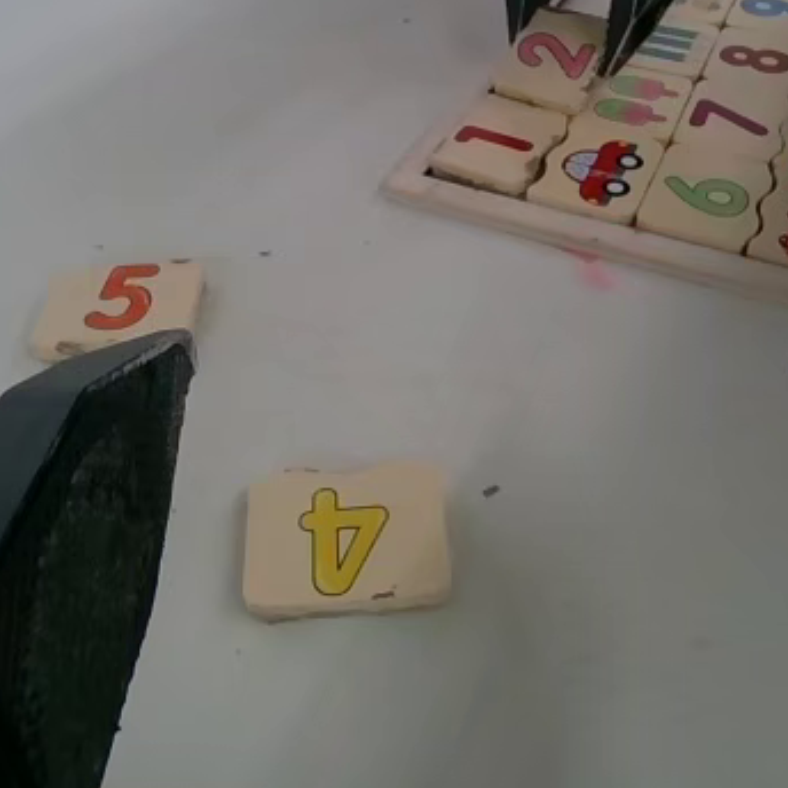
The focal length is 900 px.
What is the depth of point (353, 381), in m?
0.19
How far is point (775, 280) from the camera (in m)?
0.20
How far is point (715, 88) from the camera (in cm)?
26.1
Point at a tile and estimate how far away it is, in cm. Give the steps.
Position in the image: (340, 544)
Edges: (247, 547), (446, 534)
Apparent size = sqrt((446 - 247)**2 + (547 - 534)**2) = 199 px
Physical size ~ 3.4 cm
Depth = focal length * physical size / apparent size = 900 * 3.4 / 199 = 15.4 cm
